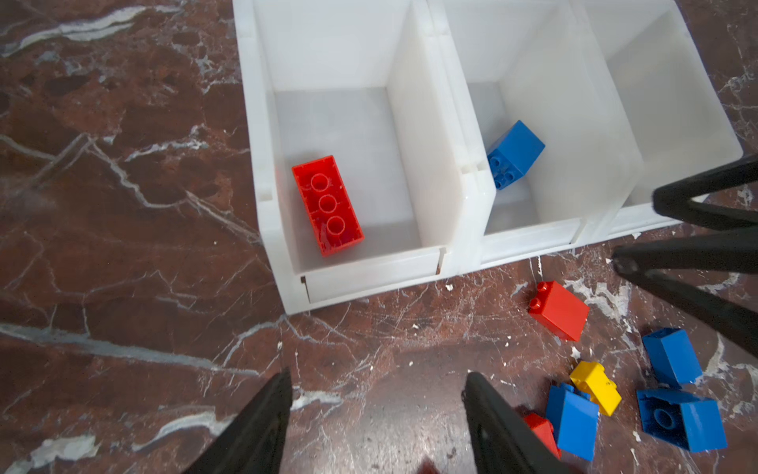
Q: During a left-to-right gripper sweep in the camera's view, is the blue oblong plastic brick located at [672, 356] reached before or after the gripper's present spot?
1) before
2) after
A: 2
Q: A point further along the ray from the blue oblong plastic brick located at [672, 356] past the long red lego located at [330, 211] lies on which side of the long red lego located at [330, 211], right or left?
1) left
2) right
A: 1
Q: Suppose each object is pasted where the other one was. Is the yellow lego located at [590, 379] now to the right or left of the long red lego located at [330, 211]?
1) right
2) left
A: 2
